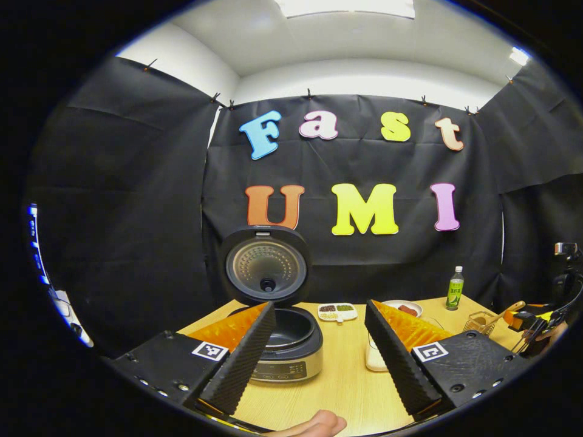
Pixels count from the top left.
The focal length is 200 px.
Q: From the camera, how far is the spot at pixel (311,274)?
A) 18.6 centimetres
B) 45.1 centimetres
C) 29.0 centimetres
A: B
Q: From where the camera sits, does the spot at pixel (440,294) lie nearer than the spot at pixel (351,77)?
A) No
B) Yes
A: B
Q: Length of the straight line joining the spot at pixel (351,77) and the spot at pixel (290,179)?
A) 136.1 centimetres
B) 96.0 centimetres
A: B
